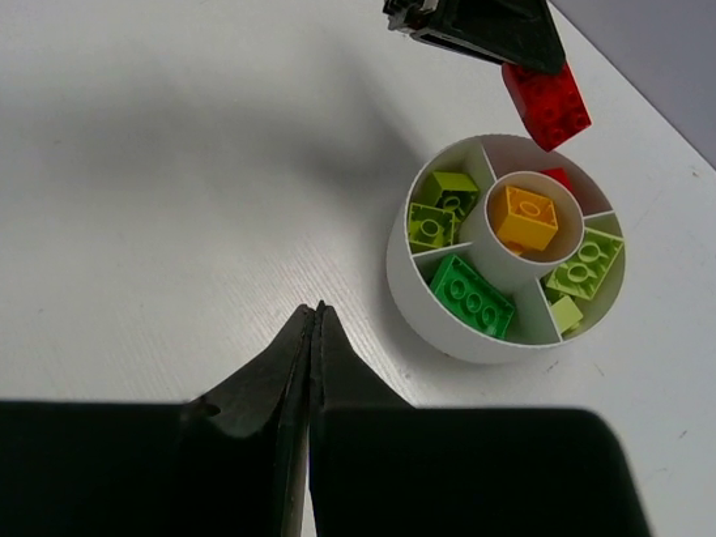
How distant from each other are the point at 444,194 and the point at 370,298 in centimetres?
10.0

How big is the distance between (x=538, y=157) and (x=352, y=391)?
12.60 inches

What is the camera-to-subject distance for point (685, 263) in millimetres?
453

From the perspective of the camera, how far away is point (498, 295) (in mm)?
341

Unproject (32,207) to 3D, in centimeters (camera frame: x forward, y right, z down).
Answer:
(38.9, -25.7, -4.8)

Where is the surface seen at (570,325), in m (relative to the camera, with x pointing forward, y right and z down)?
(0.342, 0.140, 0.038)

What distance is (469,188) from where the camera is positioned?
358mm

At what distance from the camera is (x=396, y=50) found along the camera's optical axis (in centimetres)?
49.2

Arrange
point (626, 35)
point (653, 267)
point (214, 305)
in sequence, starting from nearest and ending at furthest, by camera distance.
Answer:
point (214, 305)
point (653, 267)
point (626, 35)

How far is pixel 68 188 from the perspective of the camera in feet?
1.307

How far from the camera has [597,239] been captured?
33.6 cm

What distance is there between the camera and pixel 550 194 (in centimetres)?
32.5

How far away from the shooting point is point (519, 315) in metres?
0.346

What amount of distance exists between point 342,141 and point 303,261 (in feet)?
0.387

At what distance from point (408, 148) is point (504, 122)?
10.0 cm

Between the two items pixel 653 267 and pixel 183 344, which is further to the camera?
pixel 653 267

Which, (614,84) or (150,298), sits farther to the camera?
(614,84)
